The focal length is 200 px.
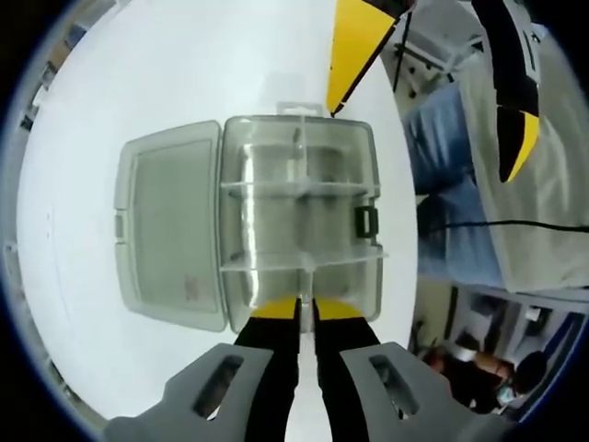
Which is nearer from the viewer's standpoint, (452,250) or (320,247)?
(320,247)

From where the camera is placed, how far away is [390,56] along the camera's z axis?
1.092m

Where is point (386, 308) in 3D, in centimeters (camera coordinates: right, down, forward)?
(9.3, 10.6, 18.7)

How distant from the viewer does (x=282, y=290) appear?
0.559 ft

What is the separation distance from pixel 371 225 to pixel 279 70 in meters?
0.198

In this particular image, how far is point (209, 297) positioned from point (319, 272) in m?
0.102

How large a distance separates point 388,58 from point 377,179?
65.63 inches

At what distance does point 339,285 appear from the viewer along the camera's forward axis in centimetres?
17.9

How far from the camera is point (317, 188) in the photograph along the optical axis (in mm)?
146

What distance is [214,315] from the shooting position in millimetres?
130

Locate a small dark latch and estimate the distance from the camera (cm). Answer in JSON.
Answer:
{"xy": [365, 220], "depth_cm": 15.2}

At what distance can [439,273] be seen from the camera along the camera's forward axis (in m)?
0.315

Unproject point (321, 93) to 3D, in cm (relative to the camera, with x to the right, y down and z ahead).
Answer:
(2.1, -13.5, 19.0)

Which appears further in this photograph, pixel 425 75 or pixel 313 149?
pixel 425 75

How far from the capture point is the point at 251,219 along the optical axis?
0.560ft

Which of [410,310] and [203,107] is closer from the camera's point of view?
[203,107]

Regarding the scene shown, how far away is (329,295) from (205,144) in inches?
7.04

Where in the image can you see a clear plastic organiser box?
[299,221]

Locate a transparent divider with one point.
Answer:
(304, 287)

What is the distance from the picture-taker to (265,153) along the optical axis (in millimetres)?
176
